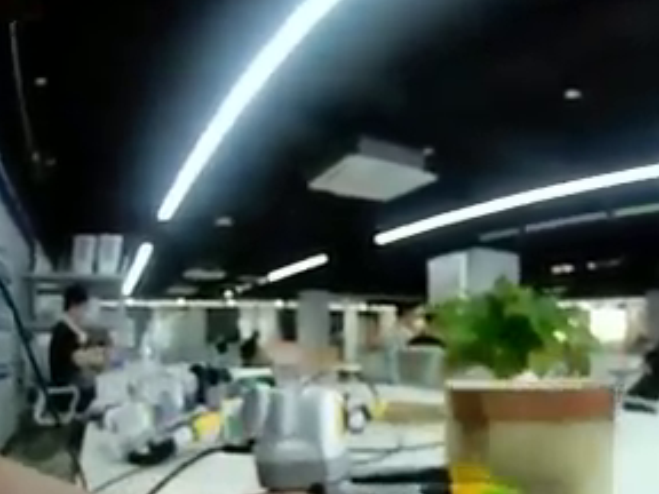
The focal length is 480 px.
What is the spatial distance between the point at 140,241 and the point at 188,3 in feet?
13.199

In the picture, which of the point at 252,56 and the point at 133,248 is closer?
the point at 252,56

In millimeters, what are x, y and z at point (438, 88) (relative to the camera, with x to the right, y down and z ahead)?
(697, -1166, 3335)

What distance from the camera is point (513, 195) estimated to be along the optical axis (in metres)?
4.588

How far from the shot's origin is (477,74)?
10.238 feet

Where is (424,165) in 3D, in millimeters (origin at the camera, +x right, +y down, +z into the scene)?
(797, -724, 4207)

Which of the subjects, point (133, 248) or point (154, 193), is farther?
point (133, 248)

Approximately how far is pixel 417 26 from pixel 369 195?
2166mm

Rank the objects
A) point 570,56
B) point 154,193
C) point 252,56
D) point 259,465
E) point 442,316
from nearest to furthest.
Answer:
point 259,465, point 442,316, point 570,56, point 252,56, point 154,193

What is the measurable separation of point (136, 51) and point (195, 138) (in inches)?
47.40

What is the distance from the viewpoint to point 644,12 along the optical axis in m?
2.177

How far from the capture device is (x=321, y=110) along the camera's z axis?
3.745 m

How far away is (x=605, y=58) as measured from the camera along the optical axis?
2.661m

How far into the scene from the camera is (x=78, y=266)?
5.607 m

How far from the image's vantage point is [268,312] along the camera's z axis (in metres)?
5.834

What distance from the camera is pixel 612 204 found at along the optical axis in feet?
14.752

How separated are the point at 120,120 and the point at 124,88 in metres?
0.468

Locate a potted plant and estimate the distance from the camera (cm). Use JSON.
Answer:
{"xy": [511, 325], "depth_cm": 90.5}
